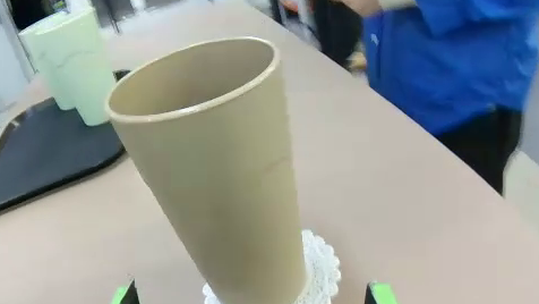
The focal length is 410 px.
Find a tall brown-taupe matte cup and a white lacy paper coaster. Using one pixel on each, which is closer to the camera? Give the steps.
Tall brown-taupe matte cup: pixel (215, 192), depth ≈ 18.0 cm
White lacy paper coaster: pixel (317, 288), depth ≈ 26.4 cm
Compare the depths: 18.0 < 26.4
Answer: tall brown-taupe matte cup
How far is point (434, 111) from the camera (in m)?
0.59
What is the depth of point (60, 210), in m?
0.42
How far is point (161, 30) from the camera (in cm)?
94.2
